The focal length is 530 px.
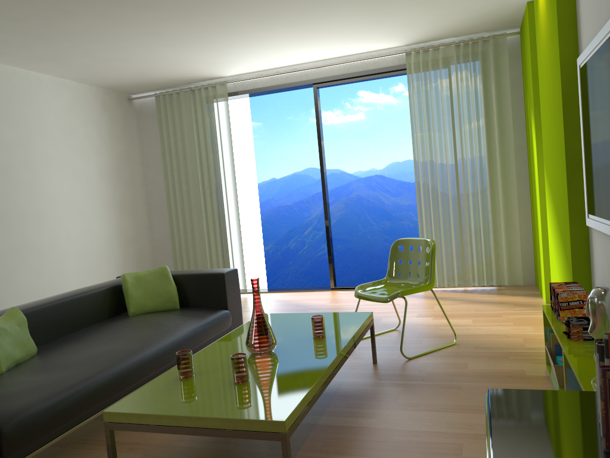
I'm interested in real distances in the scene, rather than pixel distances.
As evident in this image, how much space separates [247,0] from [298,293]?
3442mm

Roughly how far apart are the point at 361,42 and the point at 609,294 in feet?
12.9

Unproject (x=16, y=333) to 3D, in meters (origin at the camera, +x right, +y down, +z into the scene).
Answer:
(-1.62, 0.58, 2.97)

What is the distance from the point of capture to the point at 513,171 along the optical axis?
5.39m

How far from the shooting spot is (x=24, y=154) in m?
5.14

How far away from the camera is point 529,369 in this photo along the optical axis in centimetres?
316

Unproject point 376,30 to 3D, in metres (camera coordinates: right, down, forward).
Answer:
(0.67, -1.87, 4.96)

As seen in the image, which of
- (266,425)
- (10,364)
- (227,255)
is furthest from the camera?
(227,255)

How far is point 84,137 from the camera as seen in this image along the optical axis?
594cm

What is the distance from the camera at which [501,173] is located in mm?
5424

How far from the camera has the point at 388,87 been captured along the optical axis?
11.9 metres

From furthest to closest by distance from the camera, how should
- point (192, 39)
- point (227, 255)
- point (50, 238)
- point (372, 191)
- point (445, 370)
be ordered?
point (372, 191) → point (227, 255) → point (50, 238) → point (192, 39) → point (445, 370)

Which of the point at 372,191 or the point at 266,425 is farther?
the point at 372,191

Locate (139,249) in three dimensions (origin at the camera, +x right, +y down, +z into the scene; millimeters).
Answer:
(-2111, 262, 6747)

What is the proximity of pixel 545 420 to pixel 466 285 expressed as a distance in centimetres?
457

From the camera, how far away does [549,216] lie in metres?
4.04

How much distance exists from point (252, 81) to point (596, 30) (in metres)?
4.35

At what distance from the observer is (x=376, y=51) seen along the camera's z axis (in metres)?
5.74

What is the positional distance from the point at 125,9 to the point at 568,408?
3855mm

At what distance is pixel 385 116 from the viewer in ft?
39.4

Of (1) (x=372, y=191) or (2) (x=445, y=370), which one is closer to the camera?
(2) (x=445, y=370)

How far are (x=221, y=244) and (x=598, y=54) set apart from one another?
486cm
